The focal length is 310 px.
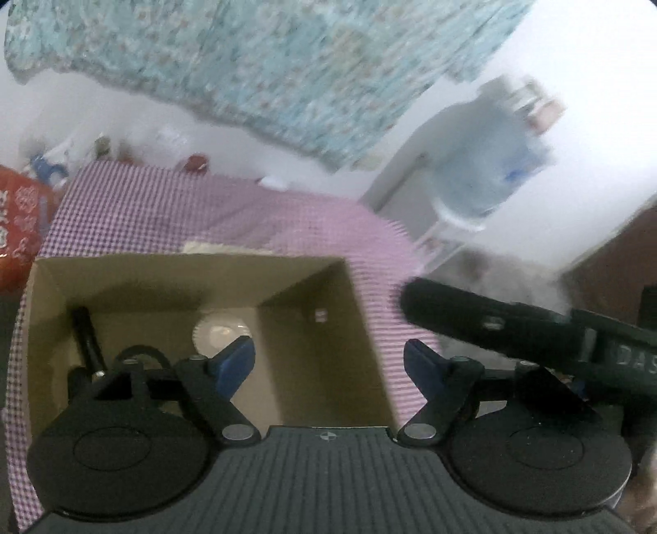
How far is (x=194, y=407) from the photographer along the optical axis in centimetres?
7.0

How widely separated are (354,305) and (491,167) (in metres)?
0.790

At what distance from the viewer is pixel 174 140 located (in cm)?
80.0

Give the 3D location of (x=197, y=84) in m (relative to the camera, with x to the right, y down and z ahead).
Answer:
(-0.353, -0.495, 0.653)

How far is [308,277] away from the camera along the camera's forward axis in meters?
0.337

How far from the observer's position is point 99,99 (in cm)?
59.8

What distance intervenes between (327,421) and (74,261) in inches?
12.30

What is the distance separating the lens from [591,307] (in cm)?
201.5

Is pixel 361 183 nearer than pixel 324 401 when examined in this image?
No

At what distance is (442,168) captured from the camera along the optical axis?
0.967 metres

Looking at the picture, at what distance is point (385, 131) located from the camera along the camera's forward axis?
89.4 centimetres

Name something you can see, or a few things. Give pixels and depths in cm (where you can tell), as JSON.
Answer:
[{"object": "pink checked table", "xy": [164, 214], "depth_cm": 36.8}, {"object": "white round dish", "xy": [218, 333]}, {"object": "cardboard box", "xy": [304, 288], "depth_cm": 35.5}]

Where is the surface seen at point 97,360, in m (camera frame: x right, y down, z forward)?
(-0.233, 0.088, 0.233)

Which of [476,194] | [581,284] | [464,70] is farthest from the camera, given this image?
[581,284]

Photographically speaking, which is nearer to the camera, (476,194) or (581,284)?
(476,194)

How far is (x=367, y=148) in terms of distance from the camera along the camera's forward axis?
3.104ft

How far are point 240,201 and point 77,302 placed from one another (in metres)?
0.272

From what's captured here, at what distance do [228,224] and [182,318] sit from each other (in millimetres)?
150
